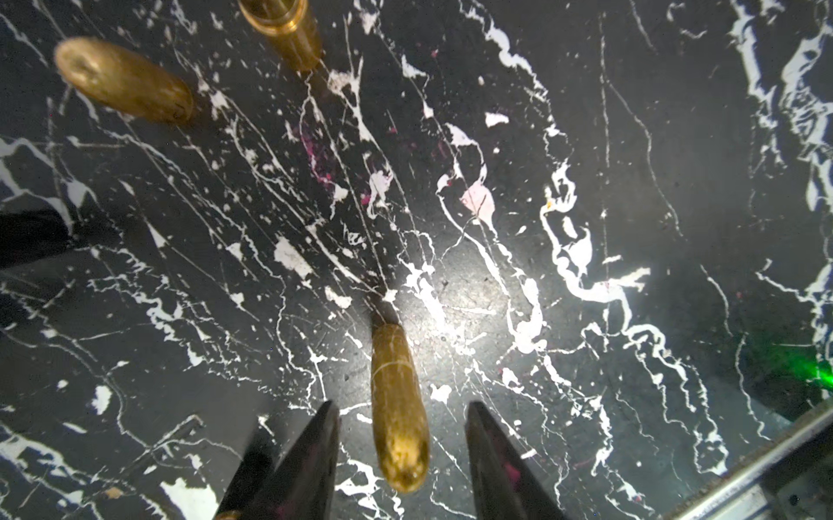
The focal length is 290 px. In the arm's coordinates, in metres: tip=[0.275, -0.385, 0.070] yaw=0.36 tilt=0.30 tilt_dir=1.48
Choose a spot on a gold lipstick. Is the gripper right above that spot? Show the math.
Gold lipstick: at (392, 359)
Where the gripper would land: (407, 418)
Error right in the picture ≈ -0.003 m
Error up in the picture ≈ 0.004 m
Picture right, in the arm's axes = (cos(yaw), sin(yaw)) = (cos(0.36), sin(0.36)) = (0.936, 0.352)
Picture up, in the arm's axes = (-sin(yaw), cos(yaw)) = (-0.352, 0.936)
Move = error right × picture right + error up × picture up = -0.003 × (0.936, 0.352) + 0.004 × (-0.352, 0.936) = (-0.004, 0.003) m
Goal = tip + move = (0.275, -0.385) + (-0.004, 0.003) = (0.271, -0.382) m
Distance to move = √((-0.004)² + 0.003²) = 0.005 m
Lined up (within 0.02 m)? 0.005 < 0.02, so yes
